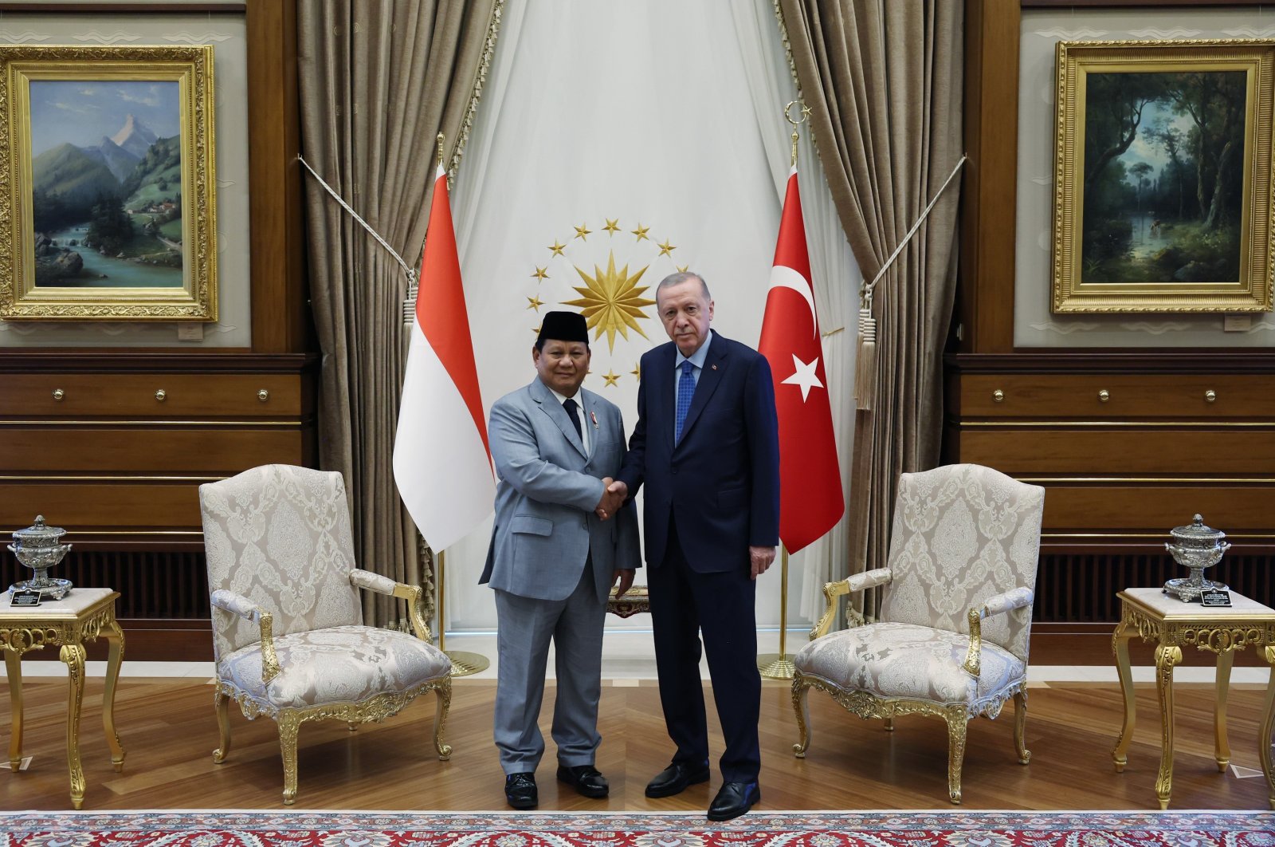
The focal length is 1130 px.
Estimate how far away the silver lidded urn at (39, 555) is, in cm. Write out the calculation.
Endpoints: (37, 515), (36, 604)
Actual size ~ 30.2 cm
Size in pixels = sqrt((37 - 36)**2 + (604 - 515)**2) = 89 px
Depth = focal length * actual size / size in pixels = 1130 * 30.2 / 89 = 383.4 cm
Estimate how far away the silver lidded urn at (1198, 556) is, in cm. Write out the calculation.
Endpoints: (1196, 513), (1196, 601)
Actual size ~ 29.7 cm
Size in pixels = 601 - 513 = 88 px
Depth = focal length * actual size / size in pixels = 1130 * 29.7 / 88 = 381.4 cm
